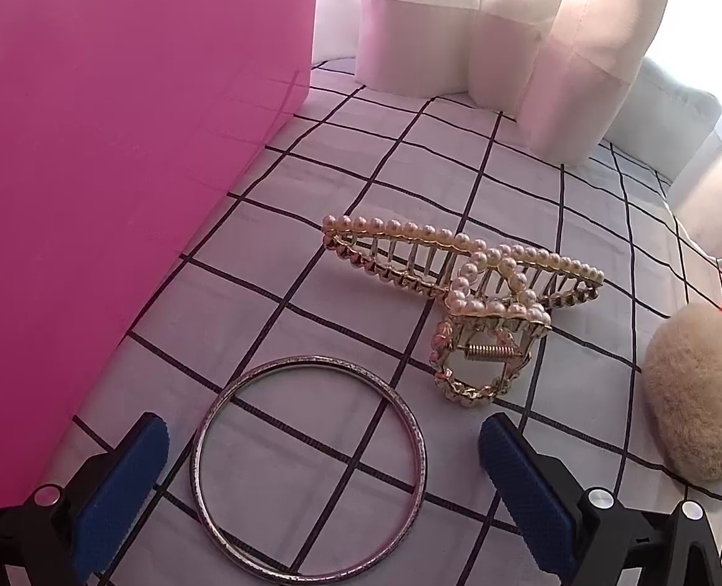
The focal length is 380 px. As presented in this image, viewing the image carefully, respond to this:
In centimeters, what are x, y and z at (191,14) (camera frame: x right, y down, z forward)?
(-4.6, -8.2, 8.1)

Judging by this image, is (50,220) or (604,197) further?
(604,197)

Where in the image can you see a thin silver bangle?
[255, 562]

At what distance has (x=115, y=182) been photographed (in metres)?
0.09

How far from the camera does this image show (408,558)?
9.0cm

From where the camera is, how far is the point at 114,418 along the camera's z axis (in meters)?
0.10

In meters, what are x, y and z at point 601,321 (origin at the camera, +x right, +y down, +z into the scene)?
(0.104, 0.011, 0.141)

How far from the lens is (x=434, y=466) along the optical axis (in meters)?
0.11

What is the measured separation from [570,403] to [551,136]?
0.499ft

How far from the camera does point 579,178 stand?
0.20 meters

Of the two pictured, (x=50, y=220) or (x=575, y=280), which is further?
(x=575, y=280)

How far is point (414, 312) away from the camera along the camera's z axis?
0.14m

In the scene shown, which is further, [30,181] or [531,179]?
[531,179]

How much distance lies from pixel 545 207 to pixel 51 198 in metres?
0.20

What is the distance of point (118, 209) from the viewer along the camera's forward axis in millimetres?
92

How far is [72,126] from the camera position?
62 mm

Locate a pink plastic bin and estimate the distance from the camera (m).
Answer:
(12, 173), 0.050 m

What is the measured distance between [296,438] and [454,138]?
180mm

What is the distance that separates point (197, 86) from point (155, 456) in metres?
0.12
